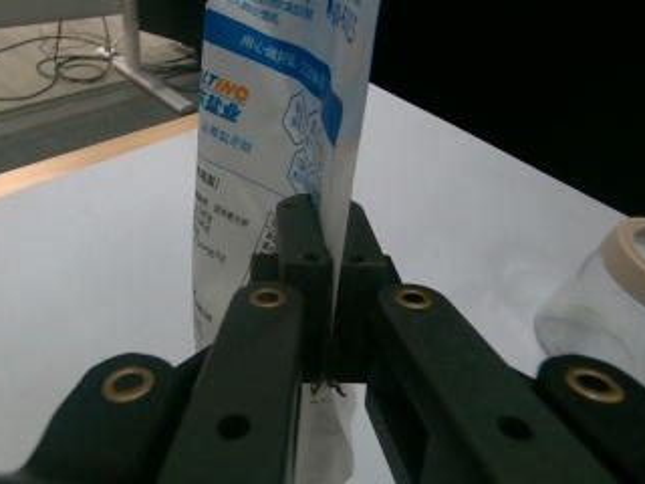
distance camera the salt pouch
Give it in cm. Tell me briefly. The z-distance from the camera to the salt pouch is 12.6 cm.
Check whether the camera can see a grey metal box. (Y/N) N
